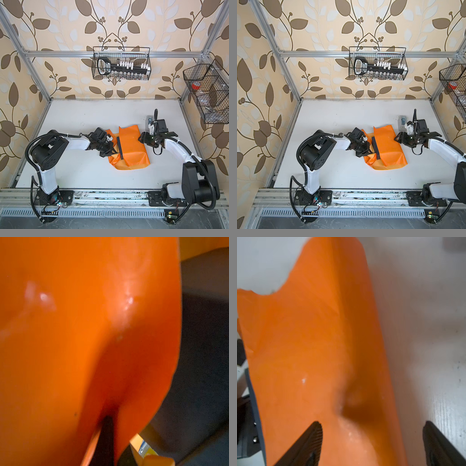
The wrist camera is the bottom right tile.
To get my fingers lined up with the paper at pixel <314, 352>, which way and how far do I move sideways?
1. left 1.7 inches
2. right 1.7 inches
1. left 1.7 inches
